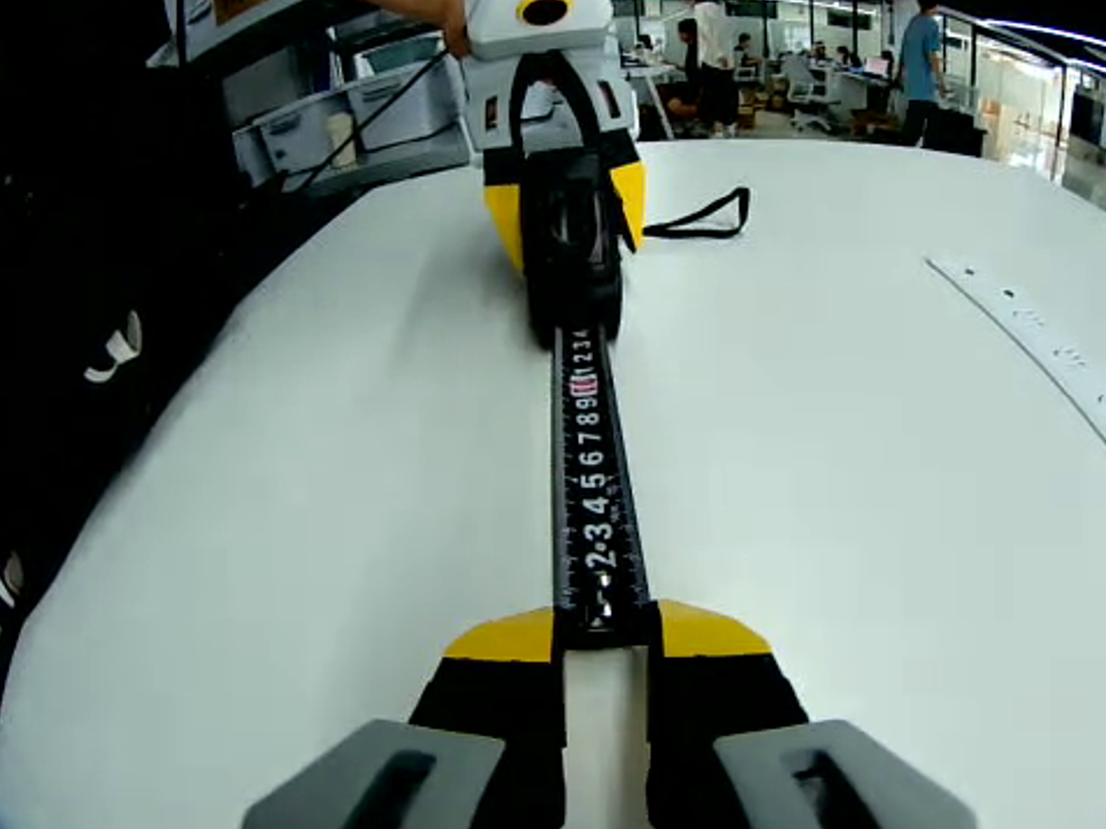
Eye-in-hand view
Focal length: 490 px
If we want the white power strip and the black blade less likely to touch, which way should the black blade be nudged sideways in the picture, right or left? Left.
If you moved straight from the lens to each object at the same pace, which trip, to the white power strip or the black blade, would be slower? The white power strip.
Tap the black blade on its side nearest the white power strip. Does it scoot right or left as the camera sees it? Left.
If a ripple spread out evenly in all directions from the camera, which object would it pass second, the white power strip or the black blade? The white power strip.
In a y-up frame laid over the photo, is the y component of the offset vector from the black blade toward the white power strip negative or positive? Positive.
